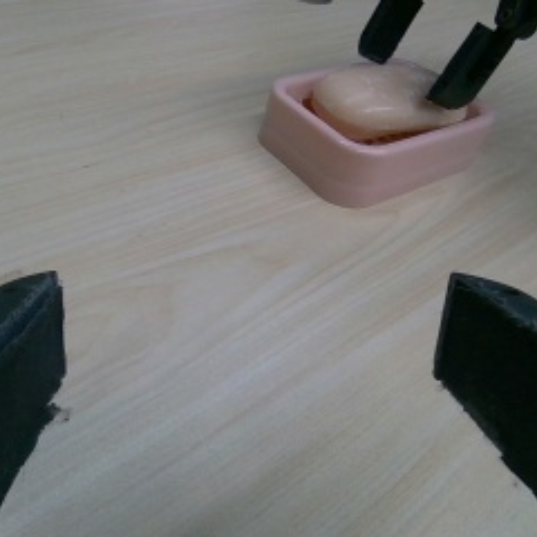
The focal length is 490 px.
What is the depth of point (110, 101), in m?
0.303
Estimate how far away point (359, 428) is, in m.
0.174
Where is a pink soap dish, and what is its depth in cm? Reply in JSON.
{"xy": [356, 173], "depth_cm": 24.7}
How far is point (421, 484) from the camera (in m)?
0.163
